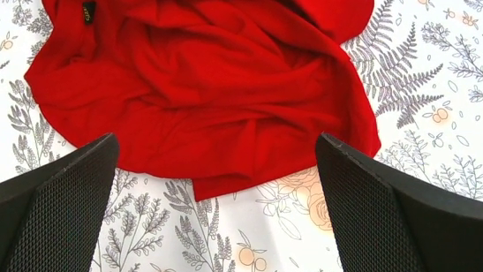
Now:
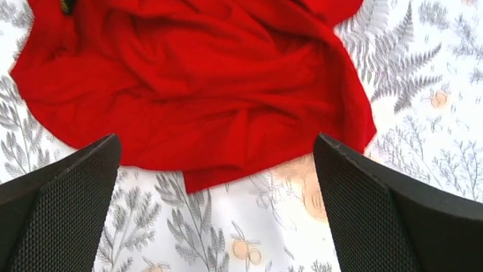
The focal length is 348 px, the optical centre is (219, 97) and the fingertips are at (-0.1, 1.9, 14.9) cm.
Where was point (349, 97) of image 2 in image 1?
[355, 111]
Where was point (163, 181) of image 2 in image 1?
[172, 188]
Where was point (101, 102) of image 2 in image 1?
[114, 109]
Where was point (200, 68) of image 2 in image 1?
[213, 78]
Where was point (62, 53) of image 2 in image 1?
[77, 59]
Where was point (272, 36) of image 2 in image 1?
[282, 50]
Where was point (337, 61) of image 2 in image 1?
[344, 75]
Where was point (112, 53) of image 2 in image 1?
[126, 61]
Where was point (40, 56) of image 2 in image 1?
[55, 61]
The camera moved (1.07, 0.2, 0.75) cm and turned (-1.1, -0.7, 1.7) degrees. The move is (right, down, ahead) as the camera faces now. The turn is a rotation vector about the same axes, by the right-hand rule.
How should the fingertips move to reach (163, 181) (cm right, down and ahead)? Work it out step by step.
Match in image 1: (172, 188)
Lens distortion: small
Corrected for the turn = (172, 188) rotated by (1.1, 0.7, -1.7) degrees = (179, 182)
Disparity in x = 179 - 163 = 16 px
Pixels from centre = 179 - 219 = -40 px
Depth = (focal length * move right - pixels from centre * move ahead) / disparity = (348 * 1.07 - (-40) * 0.75) / 16 = (372.36 - (-30)) / 16 = 402.36 / 16 = 25.1 cm
Right of the camera = (x - centre x) * depth / focal length = (163 - 219) * 25.1 / 348 = -4.0 cm
Down from the camera = (y - centre y) * depth / focal length = (181 - 97) * 25.1 / 348 = 6.1 cm
Offset = (right, down, depth) - fingertips = (-4.0, 6.1, 25.1) - (-0.1, 1.9, 14.9) = (-3.9, 4.2, 10.2) cm
If I closed now, would that point be between the fingertips? no
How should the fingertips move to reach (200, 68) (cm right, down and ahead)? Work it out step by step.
Match in image 1: (213, 78)
Lens distortion: small, but the point shifts too little to triangulate reliably
Estimated depth ≈ 24.0 cm
Right of the camera = (x - centre x) * depth / focal length = (200 - 219) * 24.0 / 348 = -1.3 cm
Down from the camera = (y - centre y) * depth / focal length = (68 - 97) * 24.0 / 348 = -2.0 cm
Offset = (right, down, depth) - fingertips = (-1.3, -2.0, 24.0) - (-0.1, 1.9, 14.9) = (-1.2, -3.9, 9.1) cm
If I closed now, would that point be between the fingertips? no
